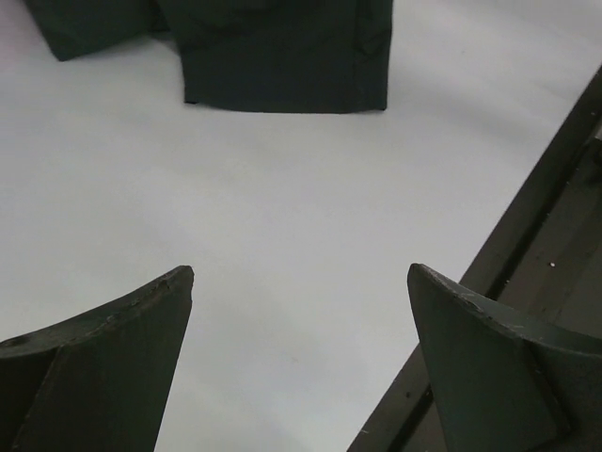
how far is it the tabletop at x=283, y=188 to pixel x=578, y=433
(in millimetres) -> 416mm
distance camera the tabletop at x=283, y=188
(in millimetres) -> 462mm
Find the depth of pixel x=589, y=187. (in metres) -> 0.447m
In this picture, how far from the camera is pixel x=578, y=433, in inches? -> 2.4in
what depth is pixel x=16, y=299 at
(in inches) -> 17.0in
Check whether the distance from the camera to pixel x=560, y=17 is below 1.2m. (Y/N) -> Y
